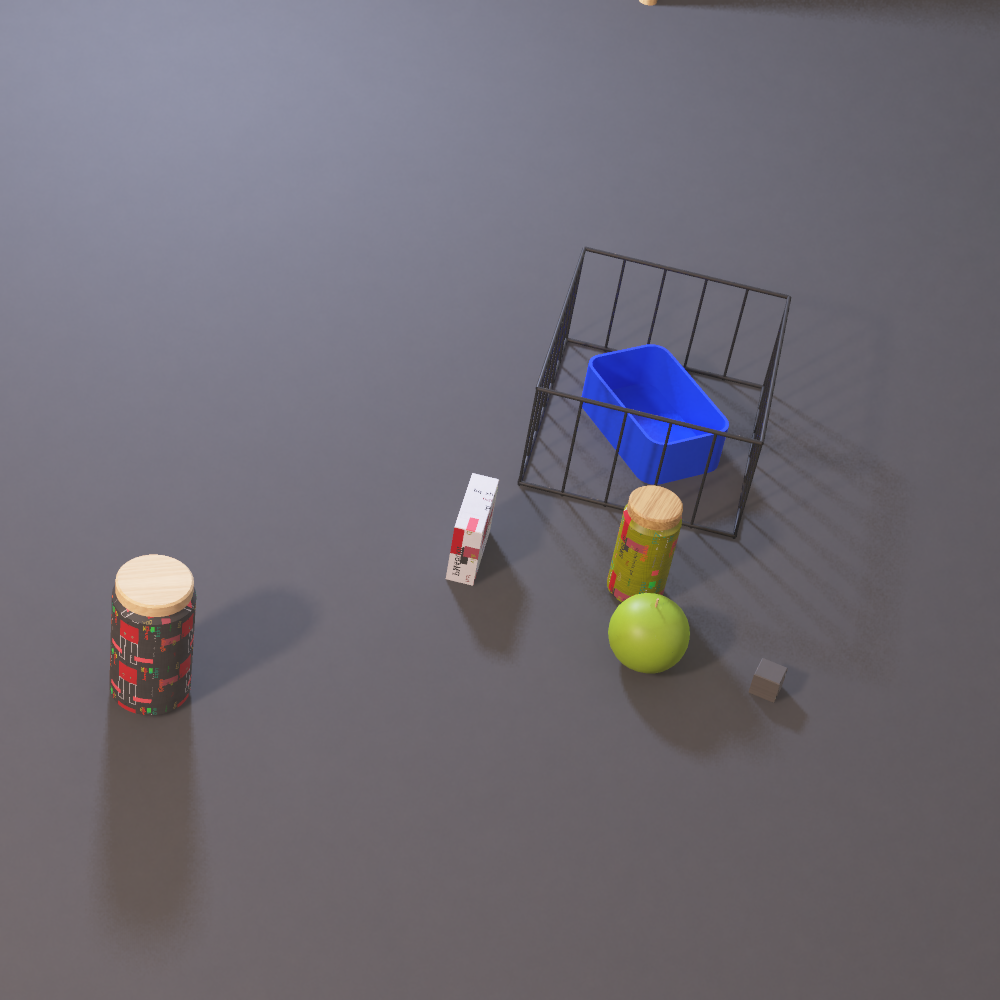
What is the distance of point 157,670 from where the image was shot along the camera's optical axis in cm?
195.5

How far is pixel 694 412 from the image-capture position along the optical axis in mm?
2426

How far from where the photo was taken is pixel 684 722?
2093 mm

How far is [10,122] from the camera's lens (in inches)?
107.32

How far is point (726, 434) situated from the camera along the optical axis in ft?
7.295

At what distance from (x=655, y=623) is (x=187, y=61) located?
1234 millimetres

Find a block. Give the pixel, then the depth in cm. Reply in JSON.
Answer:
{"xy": [768, 680], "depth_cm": 211.5}

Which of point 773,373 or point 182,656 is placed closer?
point 182,656

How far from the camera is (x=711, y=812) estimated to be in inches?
79.11

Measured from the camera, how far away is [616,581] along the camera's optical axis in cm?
219.3

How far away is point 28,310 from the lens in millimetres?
2439

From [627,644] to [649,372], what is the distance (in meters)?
0.489

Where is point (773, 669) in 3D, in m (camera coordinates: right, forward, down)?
(0.275, 2.127, 0.171)

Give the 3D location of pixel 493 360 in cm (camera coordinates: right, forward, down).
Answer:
(-0.8, 249.1, -16.5)

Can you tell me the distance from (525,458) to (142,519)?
16.46 inches

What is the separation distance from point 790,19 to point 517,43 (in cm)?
46.1

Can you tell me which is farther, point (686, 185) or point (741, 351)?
point (686, 185)

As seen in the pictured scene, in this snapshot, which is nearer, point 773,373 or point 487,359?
point 773,373
